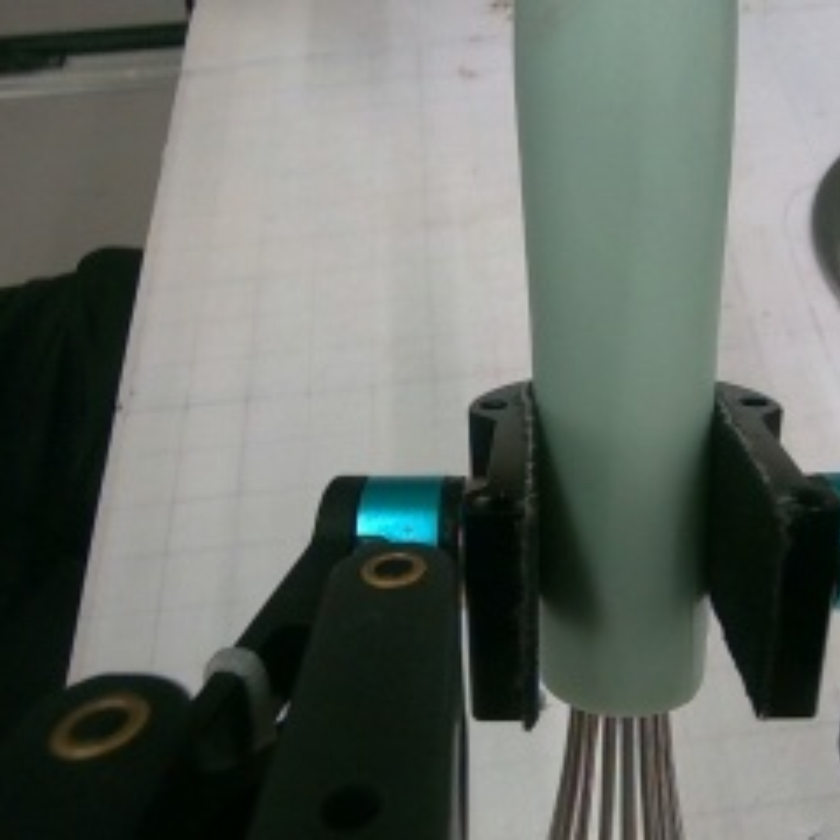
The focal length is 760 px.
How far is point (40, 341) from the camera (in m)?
0.463
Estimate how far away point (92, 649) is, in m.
0.244
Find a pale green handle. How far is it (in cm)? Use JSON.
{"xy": [624, 71], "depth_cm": 7.9}
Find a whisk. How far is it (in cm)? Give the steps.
Pixel: (617, 782)
Edges: (561, 775), (673, 775)
Span in the image = 673 − 561 = 112 px
Physical span ≈ 1.6 cm
Depth = focal length × physical span / span in the image = 760 × 1.6 / 112 = 10.9 cm
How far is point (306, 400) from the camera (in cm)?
28.6
